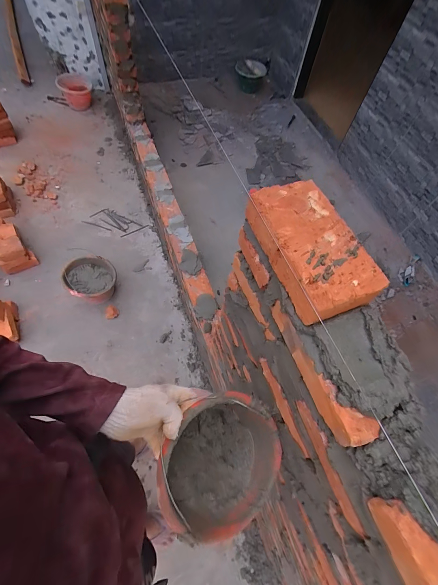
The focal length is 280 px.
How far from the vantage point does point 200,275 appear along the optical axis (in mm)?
1263

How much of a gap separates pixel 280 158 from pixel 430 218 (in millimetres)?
1139

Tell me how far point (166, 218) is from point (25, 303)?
33.70 inches

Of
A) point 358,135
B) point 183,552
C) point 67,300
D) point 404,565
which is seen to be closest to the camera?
point 404,565

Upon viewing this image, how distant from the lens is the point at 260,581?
987mm

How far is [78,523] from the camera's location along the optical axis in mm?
241

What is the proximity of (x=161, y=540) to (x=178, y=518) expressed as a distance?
2.729 ft

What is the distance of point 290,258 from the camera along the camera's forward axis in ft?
1.100

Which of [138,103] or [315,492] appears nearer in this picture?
[315,492]

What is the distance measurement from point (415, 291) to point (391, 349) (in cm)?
158.3

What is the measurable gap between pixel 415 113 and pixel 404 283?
0.923 m

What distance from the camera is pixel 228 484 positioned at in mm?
540

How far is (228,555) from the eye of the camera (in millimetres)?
1015

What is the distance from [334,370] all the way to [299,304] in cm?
8.6

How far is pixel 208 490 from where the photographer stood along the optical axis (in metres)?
0.509

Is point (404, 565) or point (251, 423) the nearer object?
point (404, 565)

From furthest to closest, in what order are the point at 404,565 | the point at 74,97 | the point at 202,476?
the point at 74,97
the point at 202,476
the point at 404,565

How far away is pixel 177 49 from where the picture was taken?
7.146ft

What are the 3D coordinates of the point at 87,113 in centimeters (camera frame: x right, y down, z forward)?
(-97.9, -133.6, 206.9)

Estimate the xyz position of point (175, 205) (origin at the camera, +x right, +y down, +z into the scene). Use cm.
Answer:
(-22.7, -45.7, 145.5)

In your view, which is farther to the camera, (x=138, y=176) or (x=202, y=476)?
(x=138, y=176)

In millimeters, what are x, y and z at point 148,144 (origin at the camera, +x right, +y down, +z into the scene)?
(-427, -891, 1671)

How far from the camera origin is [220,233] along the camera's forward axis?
179.6 centimetres
